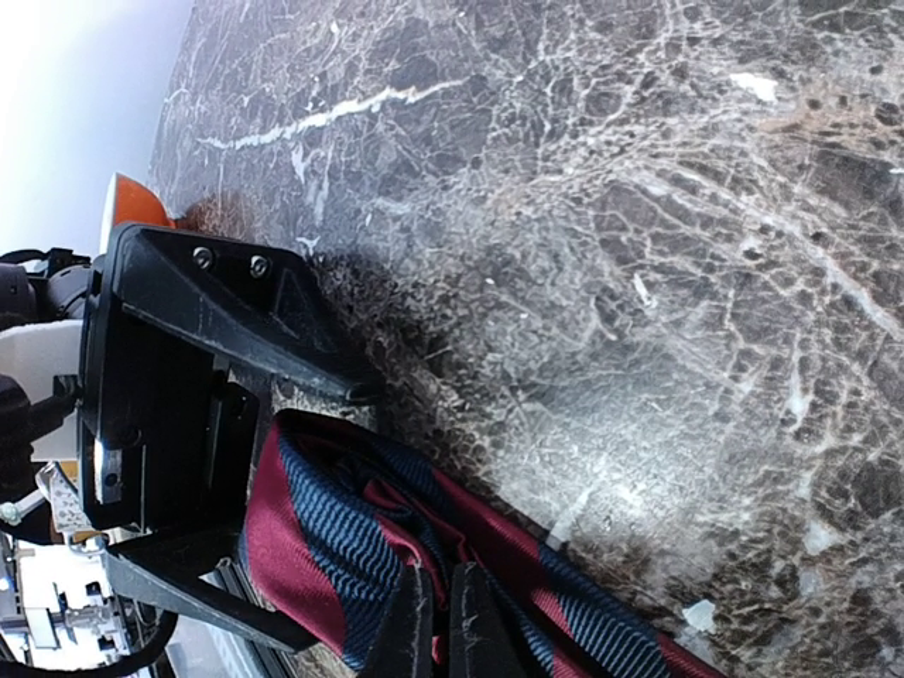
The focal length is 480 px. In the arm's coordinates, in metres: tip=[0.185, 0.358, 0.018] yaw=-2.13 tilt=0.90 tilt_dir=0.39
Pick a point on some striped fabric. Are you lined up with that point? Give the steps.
Striped fabric: at (349, 507)
Going straight down, the gripper lands at: (479, 567)
Error right in the picture ≈ -0.013 m
Error up in the picture ≈ 0.018 m
Picture right, in the arm's axes = (cos(yaw), sin(yaw)) = (cos(-2.13), sin(-2.13)) = (-0.531, -0.848)
Picture up, in the arm's axes = (-sin(yaw), cos(yaw)) = (0.848, -0.531)
Move = error right × picture right + error up × picture up = -0.013 × (-0.531, -0.848) + 0.018 × (0.848, -0.531) = (0.022, 0.001) m
Target = tip + move = (0.185, 0.358) + (0.022, 0.001) = (0.207, 0.359) m
Distance to move = √(0.022² + 0.001²) = 0.022 m
Lined up (within 0.02 m)? 0.022 ≥ 0.02, so no
